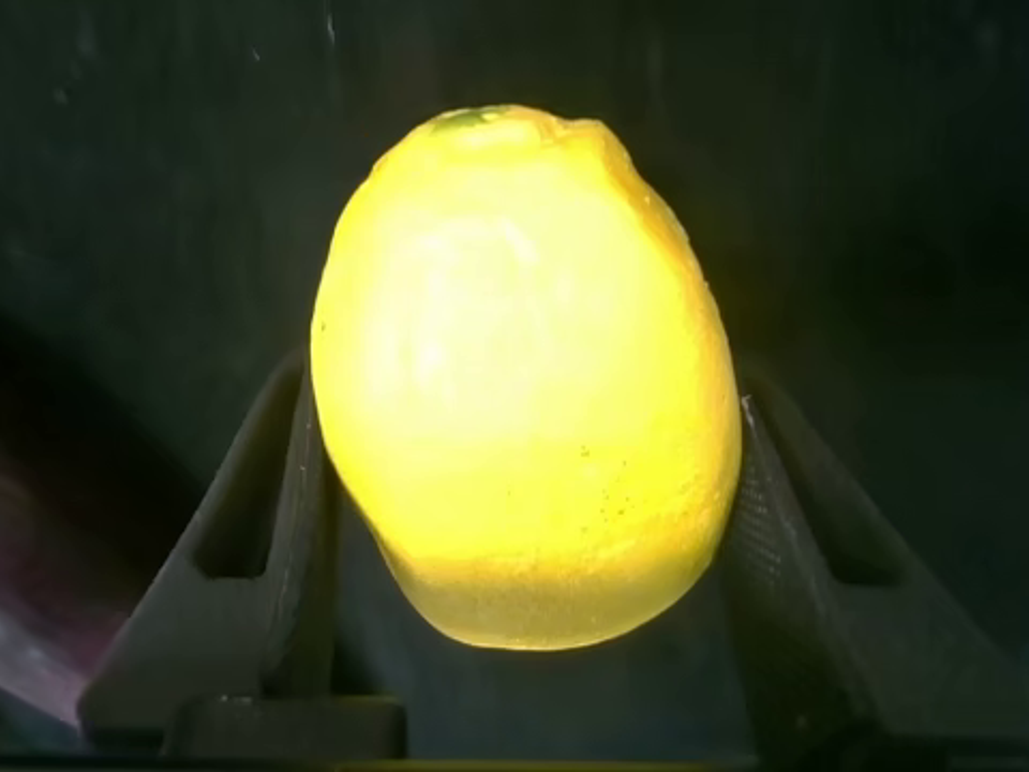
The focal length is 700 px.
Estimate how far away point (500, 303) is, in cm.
8.7
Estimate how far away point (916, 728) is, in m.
0.071
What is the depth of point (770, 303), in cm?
12.2
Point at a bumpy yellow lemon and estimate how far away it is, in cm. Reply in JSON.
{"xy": [526, 395], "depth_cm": 8.8}
